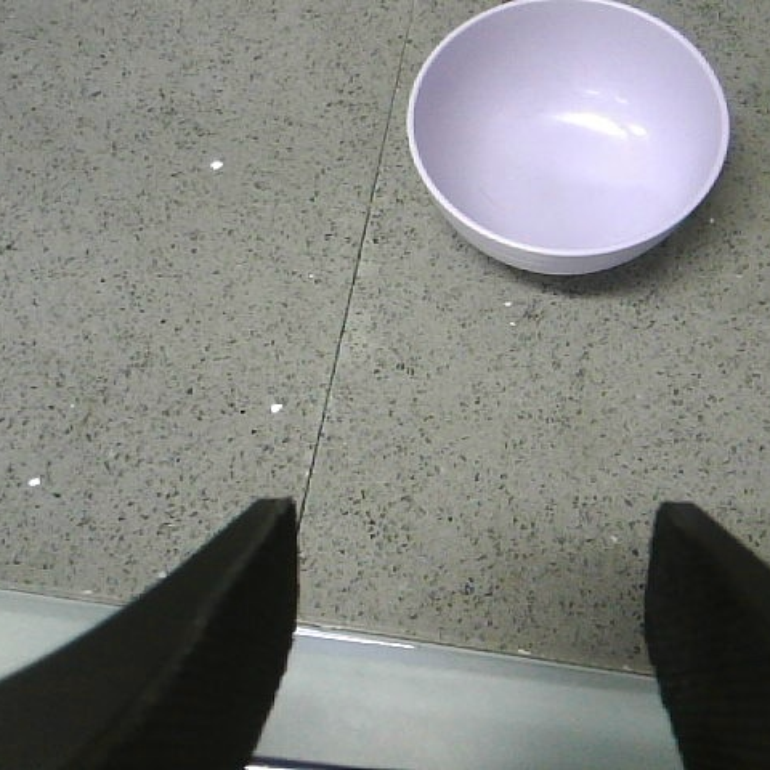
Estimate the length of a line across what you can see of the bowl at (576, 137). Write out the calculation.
Real size ≈ 12.9 cm
Edges: (409, 137), (727, 137)
Size in the image = 727 - 409 = 318 px
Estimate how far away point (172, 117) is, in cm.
40.5
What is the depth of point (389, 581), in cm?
31.6
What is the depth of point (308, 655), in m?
0.31
